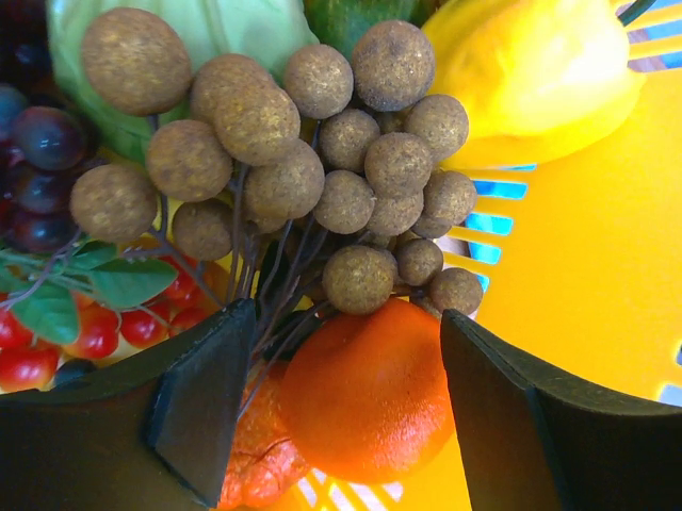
- Now determine: point <63, 124> or point <637, 329>, which is farther from the camera?
- point <637, 329>
- In this photo, does point <247, 146> lie less than 3 inches from the point the shot was taken from? Reply YES or NO.
- NO
- What is the depth value of point <605, 84> in inches?
- ~5.6 inches
- What depth does the camera see point <81, 172> at in inches?
- ~5.2 inches
